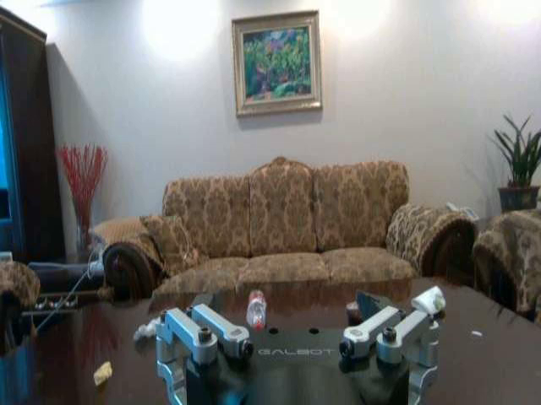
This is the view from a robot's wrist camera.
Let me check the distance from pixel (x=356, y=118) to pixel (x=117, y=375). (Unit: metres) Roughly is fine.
2.3 m
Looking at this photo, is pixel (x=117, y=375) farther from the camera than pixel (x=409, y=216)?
nope
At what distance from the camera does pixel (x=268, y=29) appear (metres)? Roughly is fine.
2.5 m
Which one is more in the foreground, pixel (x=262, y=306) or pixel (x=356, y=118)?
pixel (x=262, y=306)
